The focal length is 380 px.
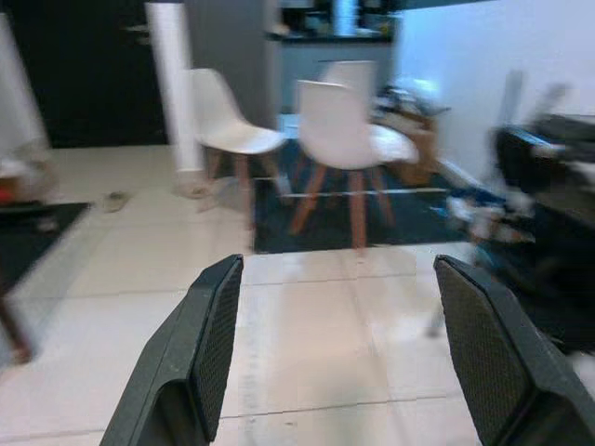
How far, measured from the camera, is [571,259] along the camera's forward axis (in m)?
0.822

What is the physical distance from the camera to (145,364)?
0.242 feet

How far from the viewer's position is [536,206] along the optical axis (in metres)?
0.897

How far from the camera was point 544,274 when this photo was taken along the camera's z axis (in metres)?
0.836

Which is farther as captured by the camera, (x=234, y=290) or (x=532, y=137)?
(x=532, y=137)

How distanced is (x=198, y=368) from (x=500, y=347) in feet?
0.190

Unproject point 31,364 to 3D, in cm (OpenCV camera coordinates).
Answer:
(-76.5, 42.7, 108.4)

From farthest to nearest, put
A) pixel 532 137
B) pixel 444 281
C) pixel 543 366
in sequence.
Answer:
pixel 532 137, pixel 444 281, pixel 543 366

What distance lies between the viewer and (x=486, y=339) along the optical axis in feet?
0.254

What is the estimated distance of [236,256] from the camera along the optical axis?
0.142 metres

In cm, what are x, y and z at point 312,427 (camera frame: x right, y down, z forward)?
(4.0, 49.9, 88.5)

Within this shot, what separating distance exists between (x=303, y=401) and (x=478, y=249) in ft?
1.918

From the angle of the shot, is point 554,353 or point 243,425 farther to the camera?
point 243,425

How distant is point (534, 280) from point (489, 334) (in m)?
0.905

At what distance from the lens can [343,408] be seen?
36.51 inches

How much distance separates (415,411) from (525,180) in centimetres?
60.5

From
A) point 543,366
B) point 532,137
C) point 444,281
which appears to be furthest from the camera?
point 532,137

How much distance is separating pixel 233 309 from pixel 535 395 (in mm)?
72

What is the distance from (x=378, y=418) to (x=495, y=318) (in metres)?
0.963

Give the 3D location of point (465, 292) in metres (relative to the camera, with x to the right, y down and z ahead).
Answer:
(0.039, 0.017, 0.087)

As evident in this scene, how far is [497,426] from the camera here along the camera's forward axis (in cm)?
7.4

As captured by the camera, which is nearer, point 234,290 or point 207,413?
point 207,413

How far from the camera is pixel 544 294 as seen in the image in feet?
2.621
